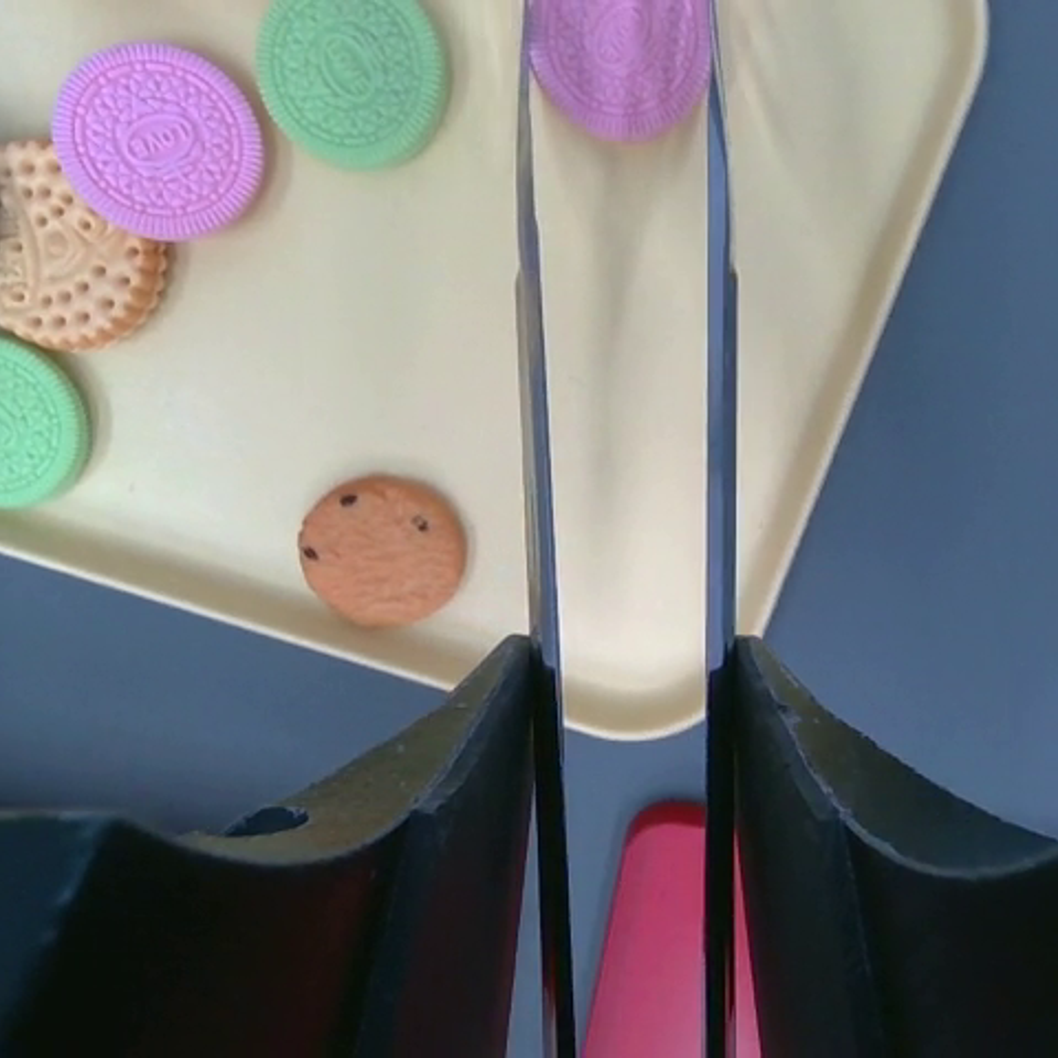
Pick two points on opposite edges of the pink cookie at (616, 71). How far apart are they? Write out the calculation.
True size ≈ 4.1 cm
Endpoints: (534, 71), (708, 71)
Apparent size = 708 − 534 = 174 px
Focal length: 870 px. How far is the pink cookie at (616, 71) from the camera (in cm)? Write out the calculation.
Depth = focal length × true size / apparent size = 870 × 4.1 / 174 = 20.5 cm
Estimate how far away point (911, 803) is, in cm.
8.0
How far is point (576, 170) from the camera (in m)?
0.21
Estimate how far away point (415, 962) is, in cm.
6.5
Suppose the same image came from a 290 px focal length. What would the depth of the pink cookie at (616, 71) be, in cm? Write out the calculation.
Depth = focal length × true size / apparent size = 290 × 4.1 / 174 = 6.8 cm
